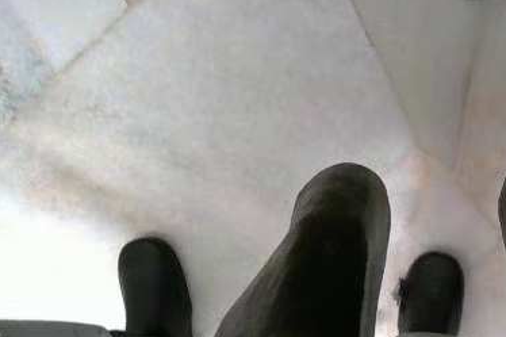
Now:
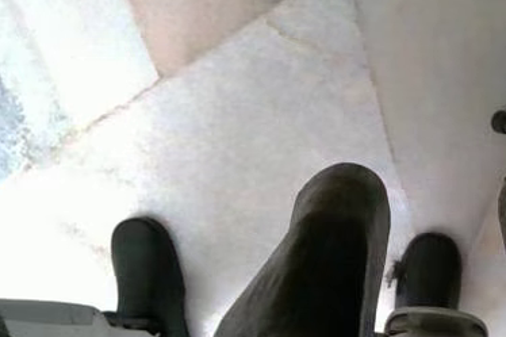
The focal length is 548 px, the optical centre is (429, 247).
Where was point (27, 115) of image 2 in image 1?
[4, 66]
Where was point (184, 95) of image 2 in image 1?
[156, 18]
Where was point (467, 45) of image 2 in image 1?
out of view
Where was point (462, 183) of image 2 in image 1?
[442, 53]
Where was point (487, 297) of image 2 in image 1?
[489, 162]
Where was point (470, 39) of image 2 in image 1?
out of view
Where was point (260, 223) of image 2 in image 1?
[251, 131]
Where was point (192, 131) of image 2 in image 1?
[170, 52]
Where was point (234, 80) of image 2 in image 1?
out of view
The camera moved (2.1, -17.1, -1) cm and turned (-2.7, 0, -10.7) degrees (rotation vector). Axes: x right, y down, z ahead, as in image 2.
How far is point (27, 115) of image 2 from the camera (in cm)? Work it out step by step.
Same point in image 1: (4, 66)
Lens distortion: small
Without the rotation = (4, 66) rotated by (2.7, 0, 10.7) degrees = (40, -41)
Disparity in y = -41 - 115 = -156 px
Pixels from centre = -41 - 247 = -288 px
Depth = (focal length * move down - pixels from centre * move ahead) / disparity = (548 * (-17.1) - (-288) * (-1)) / (-156) = (-9370.8 - 288) / (-156) = -9658.8 / (-156) = 61.9 cm
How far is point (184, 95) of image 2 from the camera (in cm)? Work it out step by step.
Same point in image 1: (156, 18)
Lens distortion: small
Without the rotation = (156, 18) rotated by (2.7, 0, 10.7) degrees = (200, -61)
Disparity in y = -61 - 95 = -156 px
Pixels from centre = -61 - 247 = -308 px
Depth = (focal length * move down - pixels from centre * move ahead) / disparity = (548 * (-17.1) - (-308) * (-1)) / (-156) = (-9370.8 - 308) / (-156) = -9678.8 / (-156) = 62.0 cm
